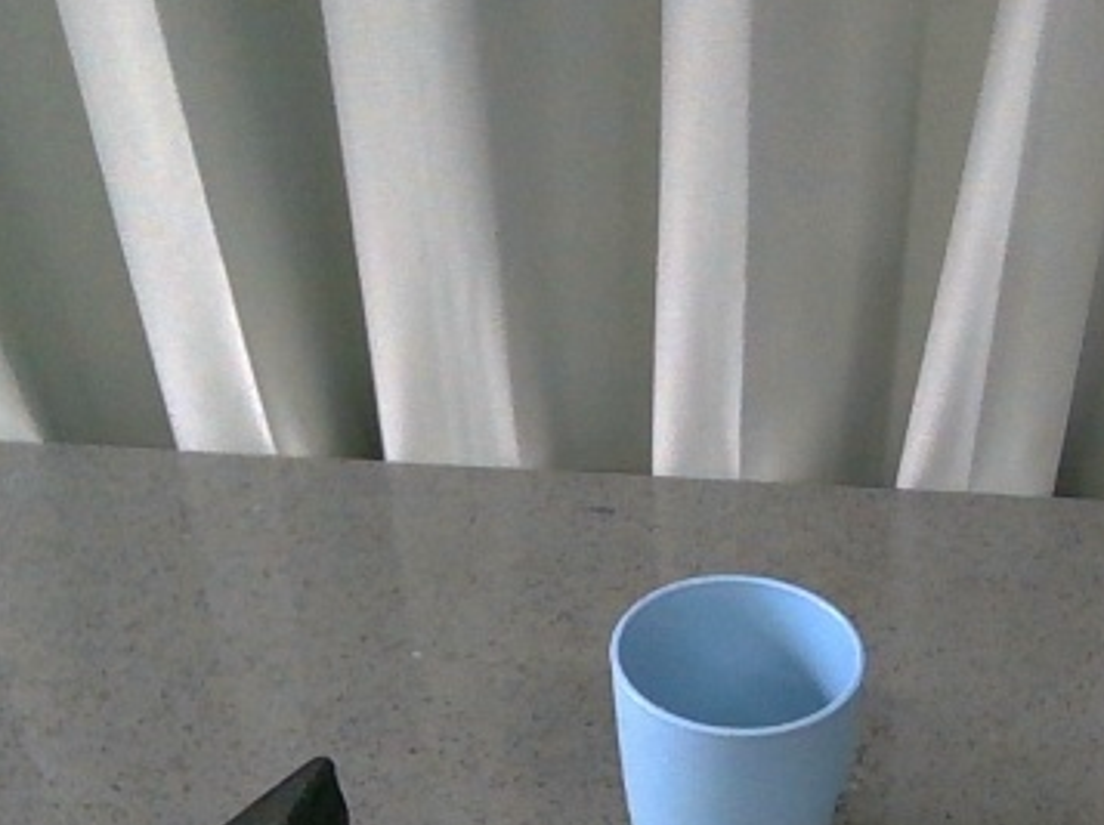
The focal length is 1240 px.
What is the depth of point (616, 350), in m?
0.67
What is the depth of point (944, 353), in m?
0.63
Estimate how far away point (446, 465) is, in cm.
68.5
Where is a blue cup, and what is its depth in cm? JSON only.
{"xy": [740, 668], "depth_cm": 42.8}
